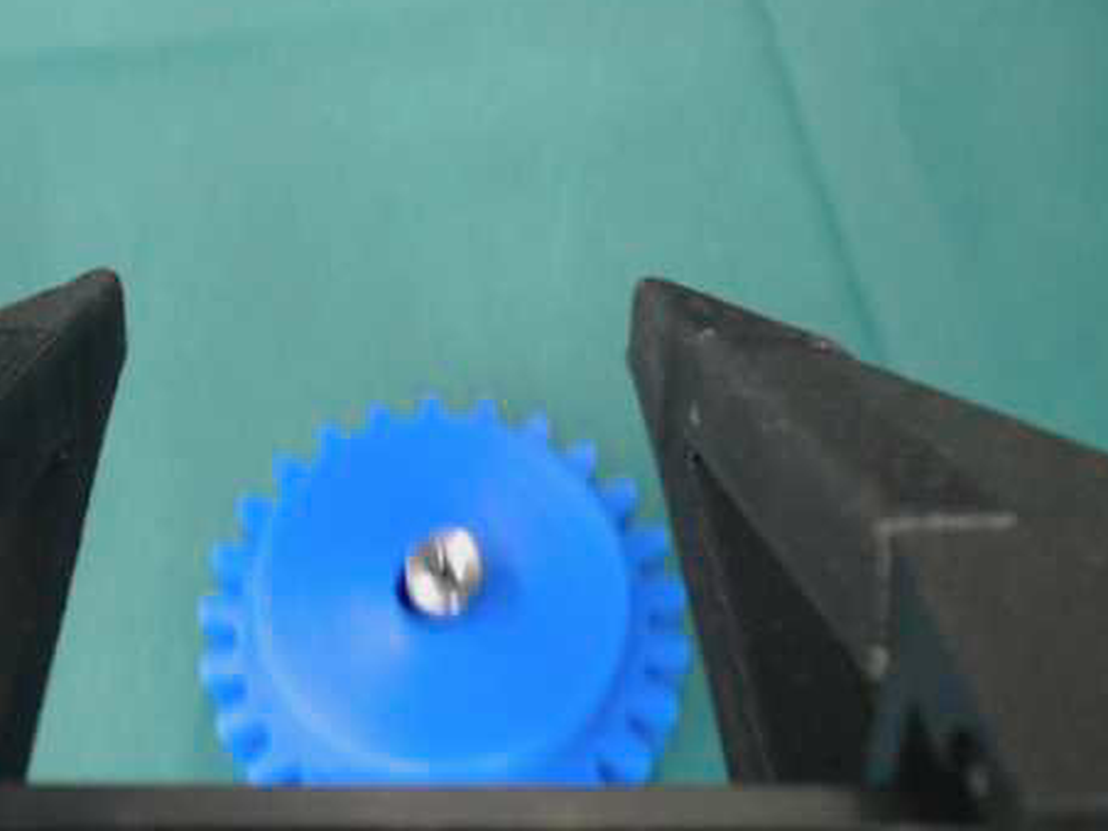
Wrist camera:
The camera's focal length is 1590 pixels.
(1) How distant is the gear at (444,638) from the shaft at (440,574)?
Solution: About 1.0 centimeters.
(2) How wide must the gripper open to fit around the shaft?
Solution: About 1.3 centimeters.
